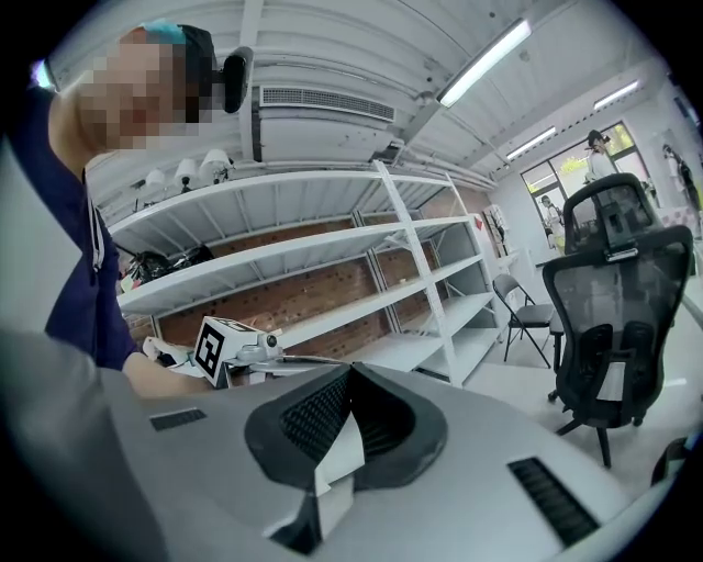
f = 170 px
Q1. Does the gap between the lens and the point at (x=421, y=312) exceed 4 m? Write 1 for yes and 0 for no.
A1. 0

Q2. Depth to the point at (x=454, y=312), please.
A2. 1.42 m.

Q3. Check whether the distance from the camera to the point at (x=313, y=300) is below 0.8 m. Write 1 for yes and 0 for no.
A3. 0

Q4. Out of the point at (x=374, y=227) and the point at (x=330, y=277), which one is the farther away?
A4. The point at (x=330, y=277).

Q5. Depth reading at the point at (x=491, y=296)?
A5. 1.40 m.

